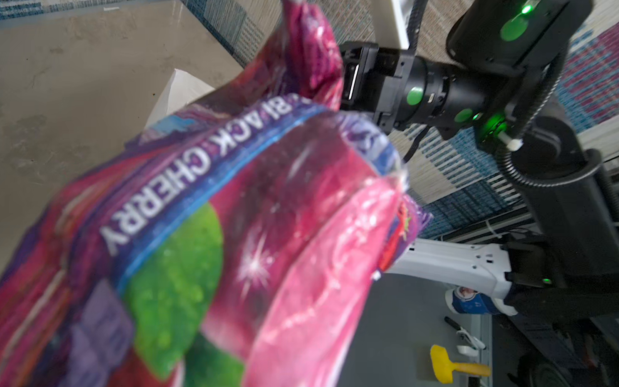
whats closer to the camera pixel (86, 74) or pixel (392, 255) Pixel (392, 255), by the look of it.
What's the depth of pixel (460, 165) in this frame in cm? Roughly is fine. 67 cm from the camera.
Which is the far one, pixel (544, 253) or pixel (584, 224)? Pixel (544, 253) sits farther back.
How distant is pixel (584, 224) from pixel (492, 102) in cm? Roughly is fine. Approximately 16 cm.
